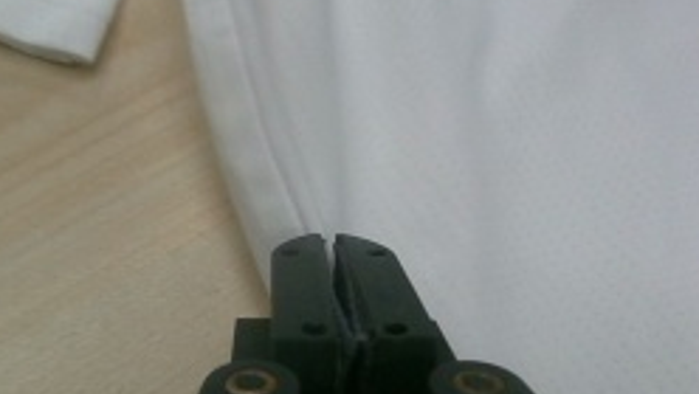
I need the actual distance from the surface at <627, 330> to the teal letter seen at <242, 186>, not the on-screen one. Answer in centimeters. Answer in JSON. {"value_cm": null}
